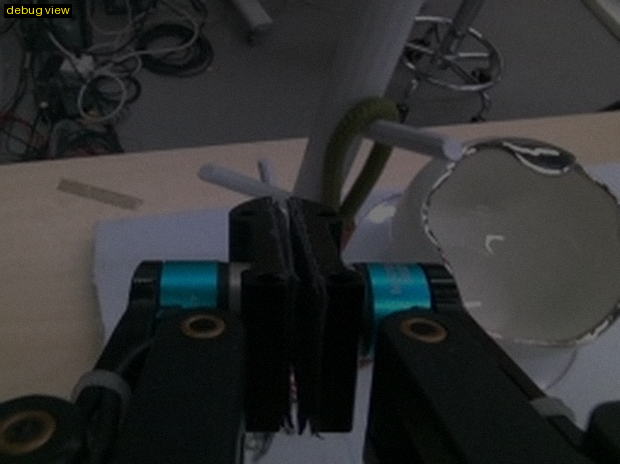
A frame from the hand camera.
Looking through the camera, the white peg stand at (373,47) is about 0.167 m away.
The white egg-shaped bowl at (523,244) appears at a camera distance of 0.382 m.
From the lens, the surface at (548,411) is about 0.067 m away.
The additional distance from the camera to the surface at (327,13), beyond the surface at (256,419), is 1.685 m.
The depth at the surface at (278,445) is 0.307 m.
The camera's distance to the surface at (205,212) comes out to 0.389 m.
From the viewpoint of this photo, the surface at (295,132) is 1.410 m away.
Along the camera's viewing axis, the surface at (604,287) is 0.338 m out.
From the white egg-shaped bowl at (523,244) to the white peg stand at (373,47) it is 0.256 m.
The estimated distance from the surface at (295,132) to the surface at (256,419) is 1.359 m.
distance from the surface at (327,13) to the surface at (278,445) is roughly 1.695 m
